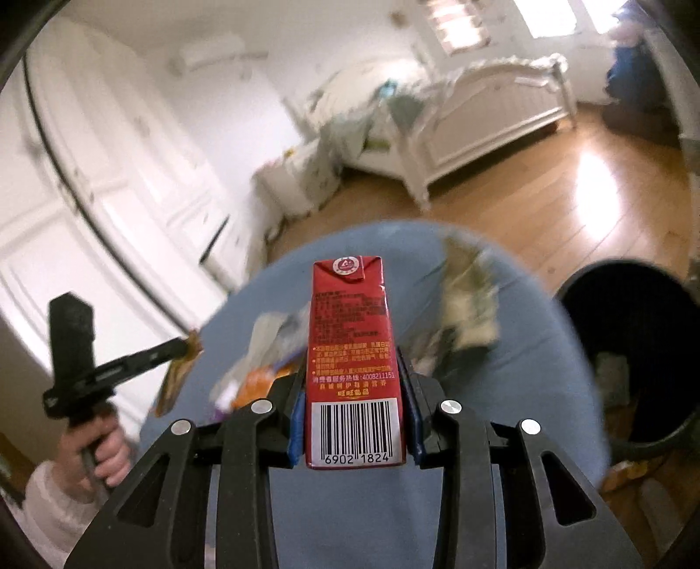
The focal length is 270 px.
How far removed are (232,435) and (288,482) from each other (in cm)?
15.7

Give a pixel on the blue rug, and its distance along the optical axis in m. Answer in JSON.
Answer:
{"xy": [502, 394], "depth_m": 0.152}

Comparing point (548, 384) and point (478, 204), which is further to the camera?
point (478, 204)

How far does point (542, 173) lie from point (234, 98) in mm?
2957

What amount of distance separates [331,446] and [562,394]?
0.494 ft

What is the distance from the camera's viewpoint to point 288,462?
66mm

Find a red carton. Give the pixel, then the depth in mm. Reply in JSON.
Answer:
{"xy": [350, 350], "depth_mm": 96}

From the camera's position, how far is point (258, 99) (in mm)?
2404

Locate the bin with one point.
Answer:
(630, 350)

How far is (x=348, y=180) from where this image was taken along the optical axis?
2.806m

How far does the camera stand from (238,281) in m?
1.244

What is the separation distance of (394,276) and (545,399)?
205mm

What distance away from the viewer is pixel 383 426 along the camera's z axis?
7.9cm

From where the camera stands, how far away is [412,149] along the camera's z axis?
1.329 m

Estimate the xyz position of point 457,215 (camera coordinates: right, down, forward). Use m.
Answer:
(0.572, -0.420, 1.369)

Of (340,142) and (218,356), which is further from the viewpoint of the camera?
(340,142)

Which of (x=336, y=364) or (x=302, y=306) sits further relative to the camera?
(x=302, y=306)

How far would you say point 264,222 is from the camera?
2608 mm

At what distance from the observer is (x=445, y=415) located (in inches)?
2.88

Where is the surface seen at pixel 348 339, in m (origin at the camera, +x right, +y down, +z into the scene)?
(-0.002, 0.017, 0.099)
